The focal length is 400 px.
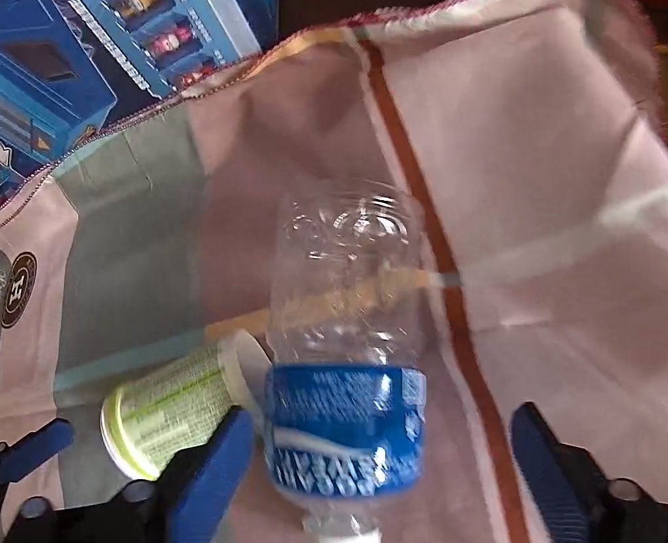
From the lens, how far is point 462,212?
0.618ft

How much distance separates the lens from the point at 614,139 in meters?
0.143

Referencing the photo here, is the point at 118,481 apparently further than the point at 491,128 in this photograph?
Yes

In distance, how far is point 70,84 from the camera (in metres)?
0.229

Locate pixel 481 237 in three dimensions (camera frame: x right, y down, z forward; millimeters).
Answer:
(70, -17, 182)

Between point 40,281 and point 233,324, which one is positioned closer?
point 233,324

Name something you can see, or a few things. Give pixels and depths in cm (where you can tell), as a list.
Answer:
- blue label (345, 431): 12.3 cm
- clear bottle (348, 285)

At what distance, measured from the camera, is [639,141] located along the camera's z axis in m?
0.137

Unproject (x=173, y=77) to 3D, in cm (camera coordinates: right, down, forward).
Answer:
(-12.1, -14.4, 25.5)

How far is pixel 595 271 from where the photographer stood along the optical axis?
14.3 cm

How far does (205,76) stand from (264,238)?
136 mm

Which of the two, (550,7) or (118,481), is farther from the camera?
(118,481)

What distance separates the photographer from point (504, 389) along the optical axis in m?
0.151

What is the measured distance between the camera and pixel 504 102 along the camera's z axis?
0.179 meters

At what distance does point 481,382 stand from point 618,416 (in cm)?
6.2

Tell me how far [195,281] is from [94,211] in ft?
0.524

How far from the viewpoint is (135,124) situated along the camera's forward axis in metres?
0.276

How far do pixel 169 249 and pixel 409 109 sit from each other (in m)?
0.179
